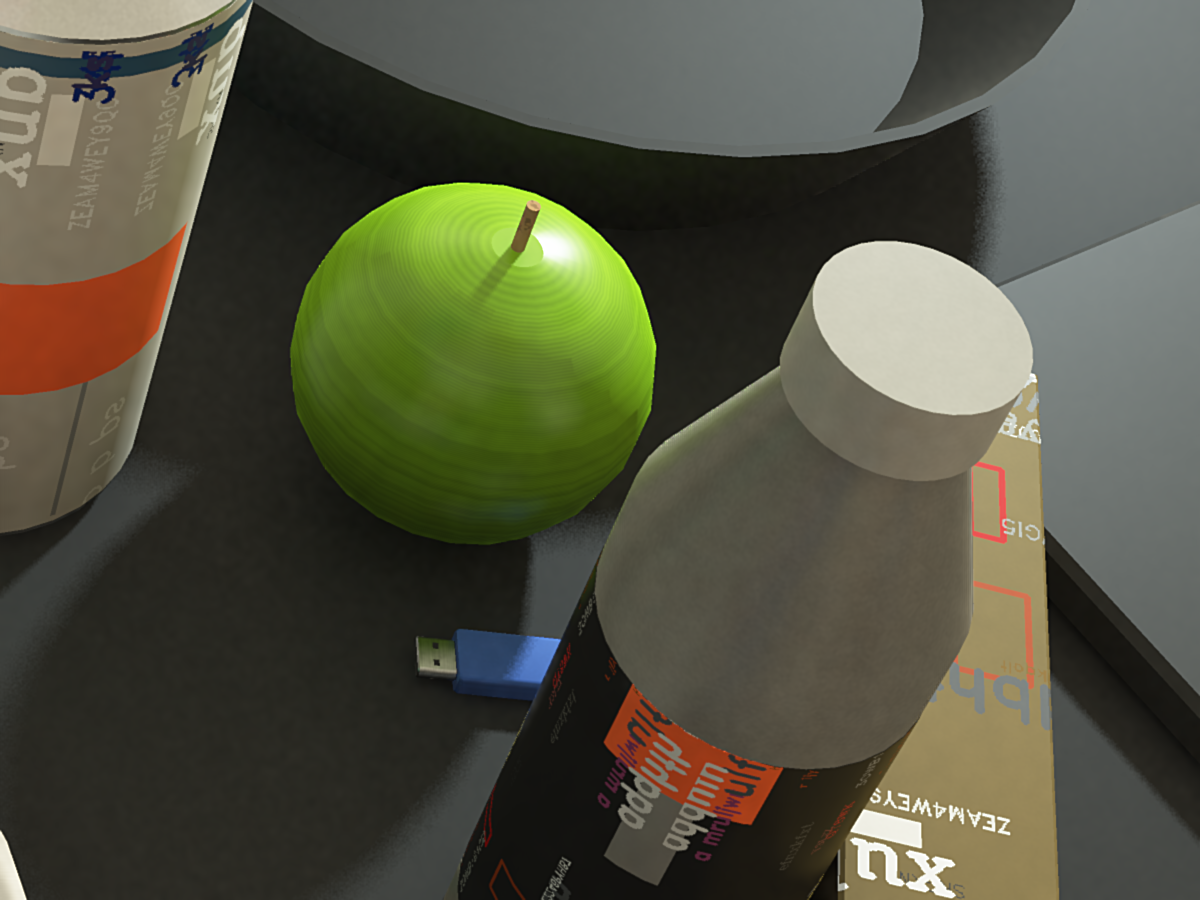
Looking at this photo, is the bottle at (767, 607) or the plug at (486, 662) farther from where the picture was taken? Answer: The plug
Say the depth of the point at (1001, 390). Answer: 0.389m
camera to the point at (1115, 333) distance pls Answer: 0.626m
Could you check if the point at (628, 475) is closer to the camera than 0.34m? Answer: No
the camera and the point at (860, 15) more than 0.39m apart? Answer: Yes
Would the point at (385, 393) be more than 0.2m from the camera in this shot? Answer: Yes
Depth of the point at (851, 393) from the viewer? Answer: 0.385m
